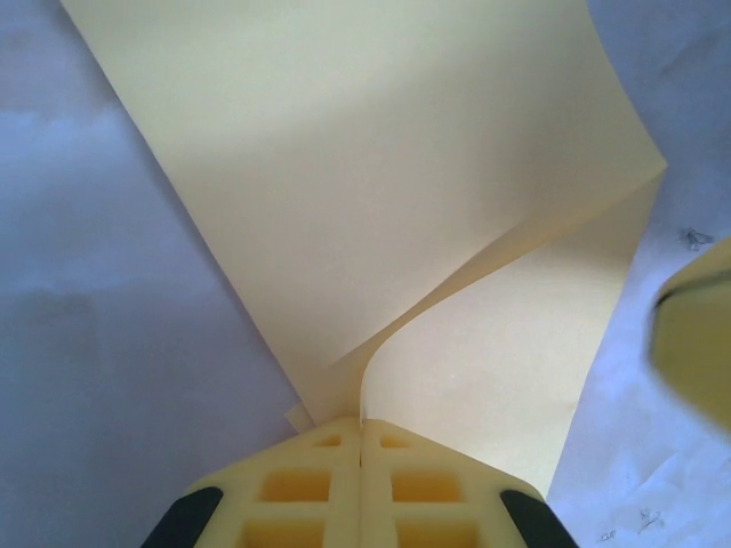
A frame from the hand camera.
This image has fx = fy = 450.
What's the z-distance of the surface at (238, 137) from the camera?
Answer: 0.079 meters
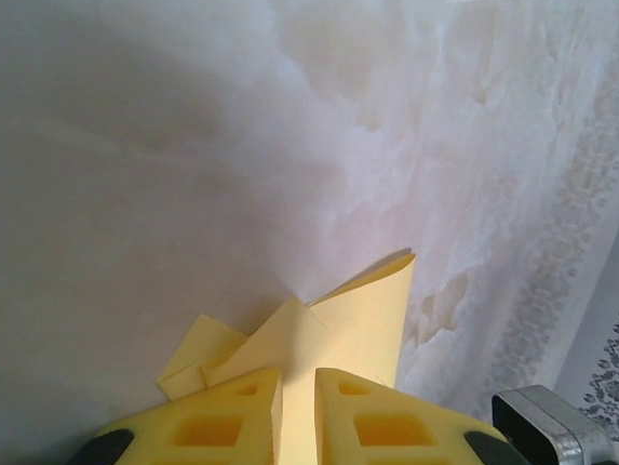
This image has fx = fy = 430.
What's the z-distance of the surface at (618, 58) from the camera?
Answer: 0.251 meters
